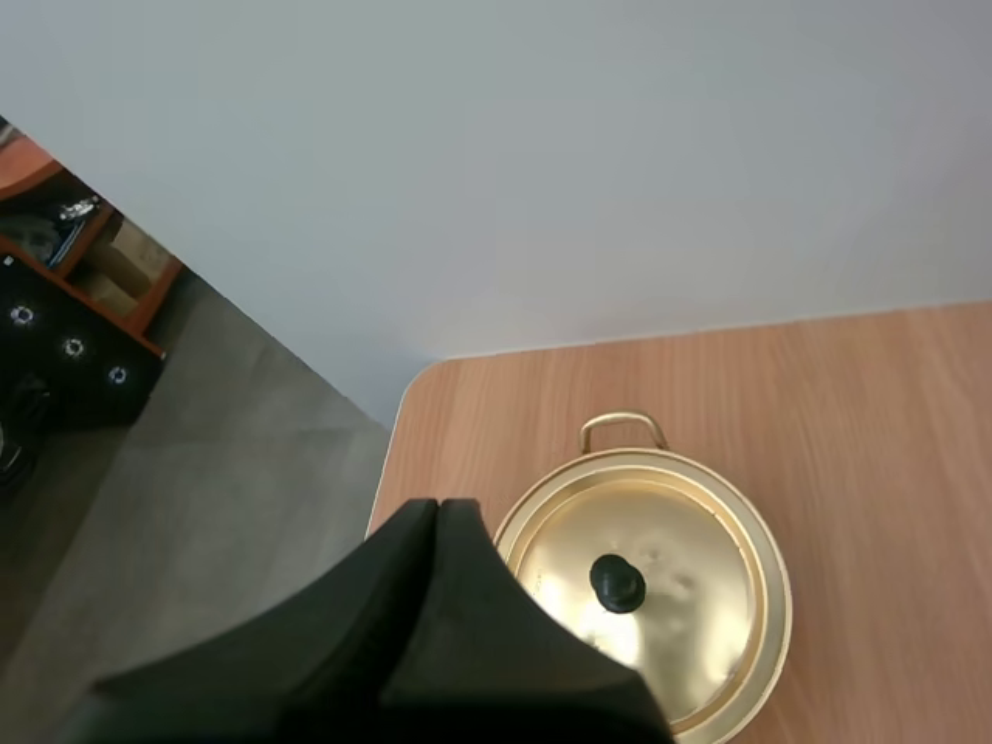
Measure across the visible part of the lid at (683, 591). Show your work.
Real size ≈ 16.4 cm
Endpoints: (558, 469), (776, 682)
Apparent size = √((776 − 558)² + (682 − 469)²) = 305 px
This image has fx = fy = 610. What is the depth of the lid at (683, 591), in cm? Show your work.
Distance from the camera = focal length × real size ÷ apparent size = 610 × 16.4 ÷ 305 = 32.8 cm
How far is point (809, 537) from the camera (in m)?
0.379
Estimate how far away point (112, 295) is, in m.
2.037
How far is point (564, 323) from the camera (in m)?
0.512
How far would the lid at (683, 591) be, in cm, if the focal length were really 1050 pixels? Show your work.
Distance from the camera = focal length × real size ÷ apparent size = 1050 × 16.4 ÷ 305 = 56.5 cm
